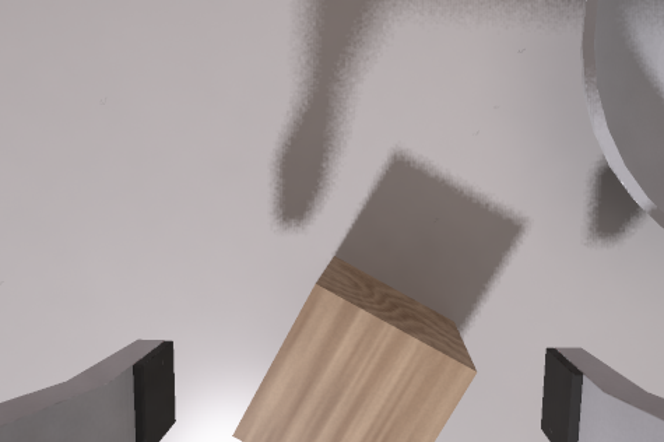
distance from fingertips to the spot at pixel (529, 435) (inches) = 4
distance from fingertips to the spot at pixel (436, 11) (inches) = 5
distance from fingertips to the spot at pixel (422, 265) (inches) = 3
